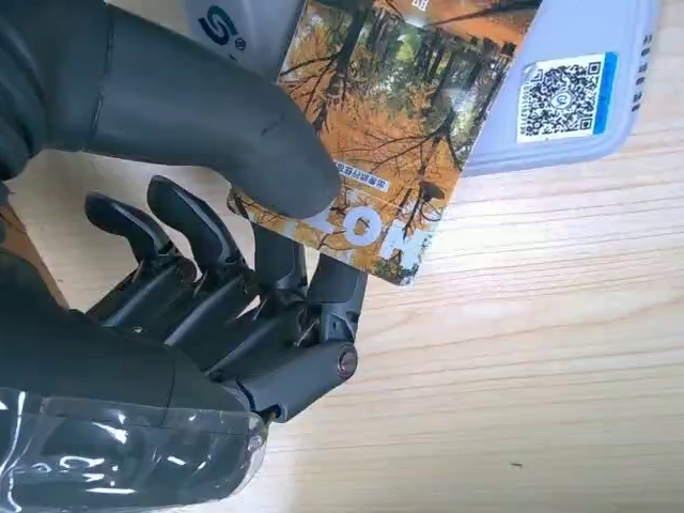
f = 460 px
what depth is the point at (585, 370) at
Answer in a sentence.
The distance from the camera to the point at (585, 370) comes out to 22.7 centimeters.
Looking at this photo, is the point at (661, 241) farther from the camera than the point at (608, 404)? True or false?
false
How far away does the point at (579, 388) sit from the point where this was shot? Answer in a sentence.
Looking through the camera, the point at (579, 388) is about 23.3 centimeters away.
Can you estimate how far the point at (579, 388) is from the point at (661, 241)? Answer in a sentence.
The point at (579, 388) lies at a distance from the point at (661, 241) of about 8.4 centimeters.
What's the camera depth reading for the point at (664, 364)? Answer in a sentence.
Seen from the camera, the point at (664, 364) lies at a depth of 22.5 centimeters.
